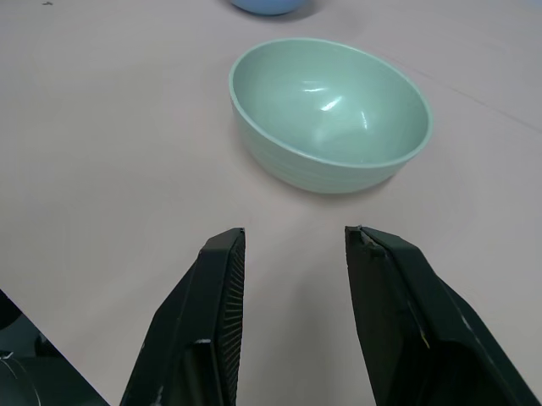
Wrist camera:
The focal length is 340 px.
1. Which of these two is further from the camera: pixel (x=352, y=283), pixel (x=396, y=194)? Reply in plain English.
It would be pixel (x=396, y=194).
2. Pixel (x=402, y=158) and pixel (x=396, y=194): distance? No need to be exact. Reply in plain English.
Straight line: 6 centimetres.
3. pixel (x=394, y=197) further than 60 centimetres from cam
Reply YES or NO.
NO
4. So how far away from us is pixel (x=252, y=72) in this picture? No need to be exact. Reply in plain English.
Maybe 23 centimetres.
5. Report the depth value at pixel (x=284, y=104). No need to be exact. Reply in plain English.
Looks like 25 centimetres.
